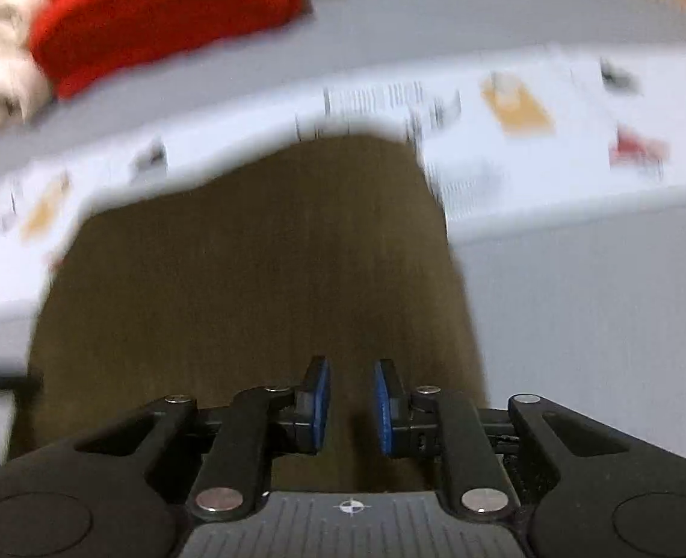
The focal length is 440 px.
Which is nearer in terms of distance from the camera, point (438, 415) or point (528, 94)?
point (438, 415)

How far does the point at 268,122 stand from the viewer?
51.5 centimetres

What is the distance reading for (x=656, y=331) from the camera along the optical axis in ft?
0.80

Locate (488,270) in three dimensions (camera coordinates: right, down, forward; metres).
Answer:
(0.102, -0.005, 0.307)

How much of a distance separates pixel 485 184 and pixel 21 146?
34.23 inches

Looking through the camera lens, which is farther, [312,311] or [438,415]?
[312,311]

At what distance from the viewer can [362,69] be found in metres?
0.56

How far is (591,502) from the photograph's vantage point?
53 mm

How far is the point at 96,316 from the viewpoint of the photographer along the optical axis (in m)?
0.25

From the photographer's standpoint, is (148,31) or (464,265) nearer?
(464,265)

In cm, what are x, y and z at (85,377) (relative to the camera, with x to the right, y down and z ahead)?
(-15.3, 6.0, 23.4)

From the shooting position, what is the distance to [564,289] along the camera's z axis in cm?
28.2

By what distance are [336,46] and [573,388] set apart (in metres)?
0.60

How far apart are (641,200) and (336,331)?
28.8 cm

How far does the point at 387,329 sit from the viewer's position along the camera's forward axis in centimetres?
20.5

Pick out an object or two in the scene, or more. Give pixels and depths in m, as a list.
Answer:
- pants (260, 268): 0.246 m

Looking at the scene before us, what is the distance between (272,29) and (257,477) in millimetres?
877

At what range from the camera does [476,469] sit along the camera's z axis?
0.215ft
